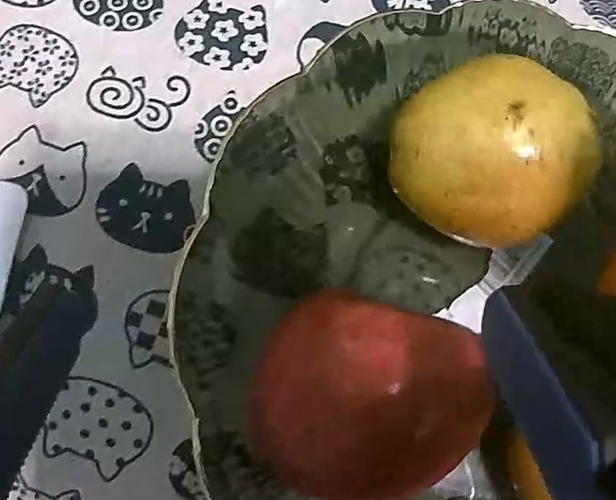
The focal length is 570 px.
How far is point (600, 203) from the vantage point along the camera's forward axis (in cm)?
24.0

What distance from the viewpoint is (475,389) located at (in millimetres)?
153

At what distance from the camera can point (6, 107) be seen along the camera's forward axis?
21.3 cm

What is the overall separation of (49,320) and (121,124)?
0.143 m

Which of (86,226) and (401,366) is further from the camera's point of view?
(86,226)

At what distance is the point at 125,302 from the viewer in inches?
8.18

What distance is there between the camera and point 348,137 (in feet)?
0.765

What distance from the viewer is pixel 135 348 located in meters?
0.204

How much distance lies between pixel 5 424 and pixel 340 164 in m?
0.177

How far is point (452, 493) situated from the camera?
8.02 inches

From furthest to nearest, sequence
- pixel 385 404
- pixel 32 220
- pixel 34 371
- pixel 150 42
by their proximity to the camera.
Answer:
pixel 150 42 > pixel 32 220 > pixel 385 404 > pixel 34 371

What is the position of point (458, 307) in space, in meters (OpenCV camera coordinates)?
(0.060, 0.024, 0.223)

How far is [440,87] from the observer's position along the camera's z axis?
0.182 metres

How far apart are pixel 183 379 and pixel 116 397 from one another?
0.057 meters

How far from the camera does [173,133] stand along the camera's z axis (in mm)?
225

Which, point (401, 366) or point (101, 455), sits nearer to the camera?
point (401, 366)

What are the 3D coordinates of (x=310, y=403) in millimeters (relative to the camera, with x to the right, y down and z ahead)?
(1, 42, 150)

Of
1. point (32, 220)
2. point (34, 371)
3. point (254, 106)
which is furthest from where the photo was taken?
point (32, 220)

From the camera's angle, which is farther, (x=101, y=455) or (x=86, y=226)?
(x=86, y=226)

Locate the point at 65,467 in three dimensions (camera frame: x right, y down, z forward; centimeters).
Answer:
(-8.6, 8.4, 18.4)

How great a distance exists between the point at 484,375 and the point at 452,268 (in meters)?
0.078

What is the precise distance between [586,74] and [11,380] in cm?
25.2

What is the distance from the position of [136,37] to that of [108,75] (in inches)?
0.86
